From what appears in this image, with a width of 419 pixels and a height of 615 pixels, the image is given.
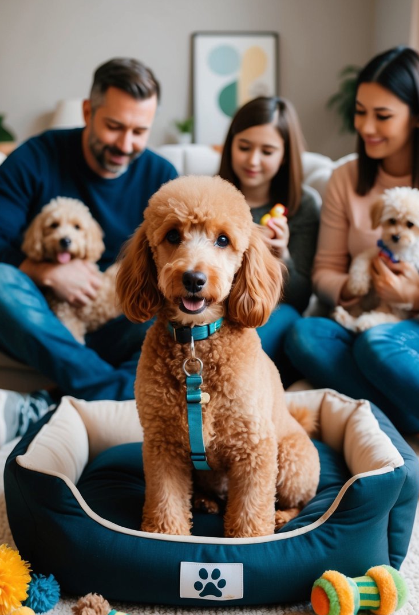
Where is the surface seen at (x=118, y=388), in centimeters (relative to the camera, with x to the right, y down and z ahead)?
(-32, 29, 211)

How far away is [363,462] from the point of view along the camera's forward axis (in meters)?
1.45

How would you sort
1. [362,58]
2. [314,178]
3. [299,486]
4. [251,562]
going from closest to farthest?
[251,562]
[299,486]
[314,178]
[362,58]

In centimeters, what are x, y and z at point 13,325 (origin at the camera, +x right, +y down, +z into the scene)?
(-70, 6, 212)

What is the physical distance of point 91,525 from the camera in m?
1.23

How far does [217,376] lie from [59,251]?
133 cm

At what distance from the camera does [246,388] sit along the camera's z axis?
49.4 inches

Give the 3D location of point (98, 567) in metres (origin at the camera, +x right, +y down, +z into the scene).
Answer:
(-0.23, 0.53, 1.21)

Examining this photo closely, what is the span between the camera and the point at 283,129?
7.69ft

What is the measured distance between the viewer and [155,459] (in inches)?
51.3

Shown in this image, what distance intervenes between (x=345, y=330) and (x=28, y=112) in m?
4.85

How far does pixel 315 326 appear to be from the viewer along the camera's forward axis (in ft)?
7.06

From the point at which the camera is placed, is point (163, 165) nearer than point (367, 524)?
No

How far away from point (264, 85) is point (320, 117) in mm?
644

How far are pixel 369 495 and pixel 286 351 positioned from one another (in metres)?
1.03

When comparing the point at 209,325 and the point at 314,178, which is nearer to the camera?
the point at 209,325

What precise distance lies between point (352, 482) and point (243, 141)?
1503mm

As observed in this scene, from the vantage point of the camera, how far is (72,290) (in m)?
2.35

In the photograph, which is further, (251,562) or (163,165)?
(163,165)

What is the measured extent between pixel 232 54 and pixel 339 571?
217 inches

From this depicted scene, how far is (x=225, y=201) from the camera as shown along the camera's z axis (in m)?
1.25

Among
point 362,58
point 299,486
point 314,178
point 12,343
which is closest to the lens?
point 299,486

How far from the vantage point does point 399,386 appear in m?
1.89
